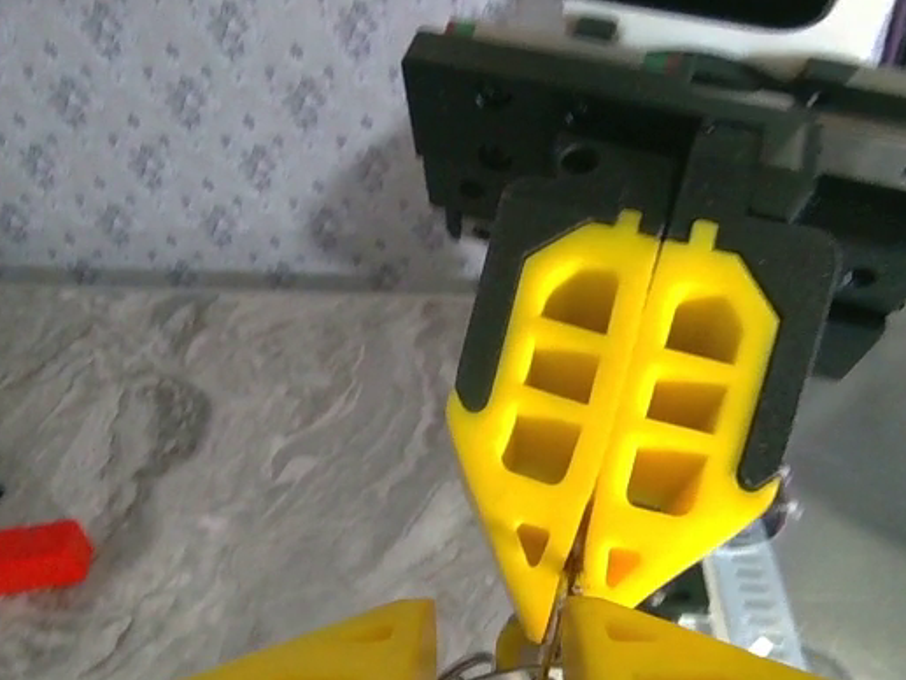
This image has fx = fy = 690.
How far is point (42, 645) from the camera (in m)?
0.400
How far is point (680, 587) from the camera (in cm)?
42.2
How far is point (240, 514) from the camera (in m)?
0.475
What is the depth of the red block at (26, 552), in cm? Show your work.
Actual size ≈ 3.8 cm
Endpoints: (22, 528), (32, 588)
Size in pixels = √((32 − 22)² + (588 − 528)²) = 61 px
Distance from the camera = focal length × actual size ÷ size in pixels = 690 × 3.8 ÷ 61 = 43.0 cm
